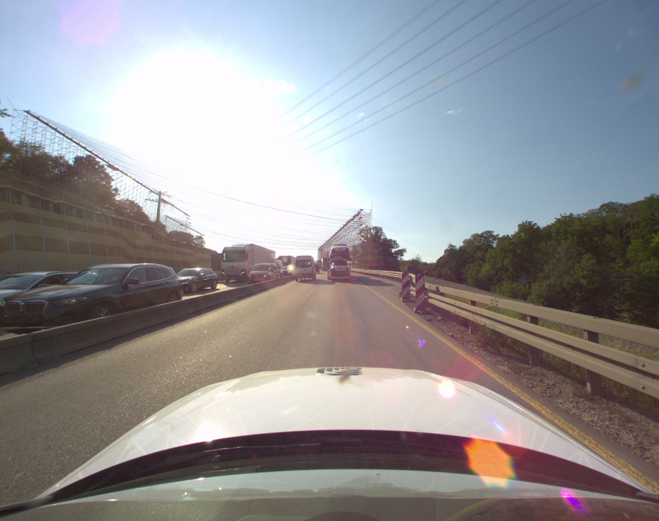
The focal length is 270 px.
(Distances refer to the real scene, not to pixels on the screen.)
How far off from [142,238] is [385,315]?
9197cm

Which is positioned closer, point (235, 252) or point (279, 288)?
point (279, 288)

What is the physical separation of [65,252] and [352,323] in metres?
70.5

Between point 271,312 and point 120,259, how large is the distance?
259 feet

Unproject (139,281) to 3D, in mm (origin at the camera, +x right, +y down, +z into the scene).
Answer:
(-5364, 587, 7896)

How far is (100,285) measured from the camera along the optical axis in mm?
7460

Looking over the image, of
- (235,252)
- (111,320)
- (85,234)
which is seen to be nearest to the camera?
(111,320)

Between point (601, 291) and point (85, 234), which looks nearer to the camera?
point (601, 291)

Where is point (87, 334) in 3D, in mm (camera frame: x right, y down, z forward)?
(-4737, 1432, 5502)

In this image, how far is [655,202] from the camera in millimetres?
76115

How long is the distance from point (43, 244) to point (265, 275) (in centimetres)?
5317

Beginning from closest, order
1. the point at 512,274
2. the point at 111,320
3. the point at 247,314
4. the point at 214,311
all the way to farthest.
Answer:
the point at 111,320 → the point at 247,314 → the point at 214,311 → the point at 512,274

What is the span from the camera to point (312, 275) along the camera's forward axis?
27098 millimetres

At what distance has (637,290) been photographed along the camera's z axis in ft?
130

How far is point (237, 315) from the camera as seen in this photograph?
8.94 m

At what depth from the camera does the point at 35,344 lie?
15.0 ft

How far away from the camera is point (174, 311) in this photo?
8.43 metres

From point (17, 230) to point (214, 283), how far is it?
51121 mm

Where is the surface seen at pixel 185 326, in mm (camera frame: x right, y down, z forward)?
(-3852, 1738, 7439)

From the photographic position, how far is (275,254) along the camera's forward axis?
4320 centimetres

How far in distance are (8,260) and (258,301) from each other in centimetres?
5693

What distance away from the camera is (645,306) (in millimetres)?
38223
